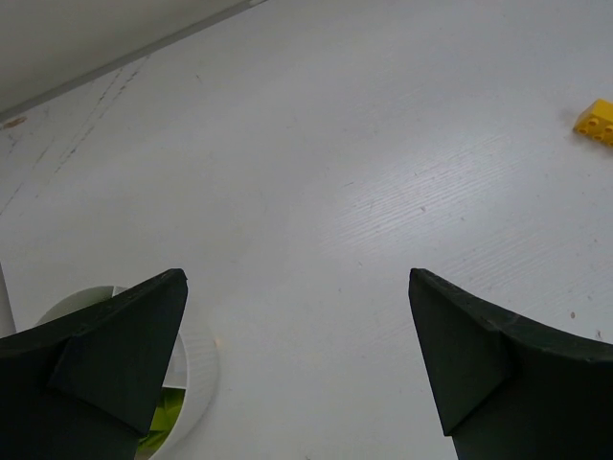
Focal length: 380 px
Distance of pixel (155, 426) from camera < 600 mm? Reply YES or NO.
YES
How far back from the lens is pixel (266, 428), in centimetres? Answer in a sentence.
Pixel (266, 428) is at a depth of 35.6 cm.
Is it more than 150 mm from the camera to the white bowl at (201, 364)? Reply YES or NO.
YES
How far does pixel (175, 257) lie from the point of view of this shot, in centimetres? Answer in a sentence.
The distance from the camera to pixel (175, 257) is 40.5 cm.
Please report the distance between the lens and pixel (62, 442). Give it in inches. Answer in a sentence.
Looking through the camera, pixel (62, 442) is about 3.1 in away.
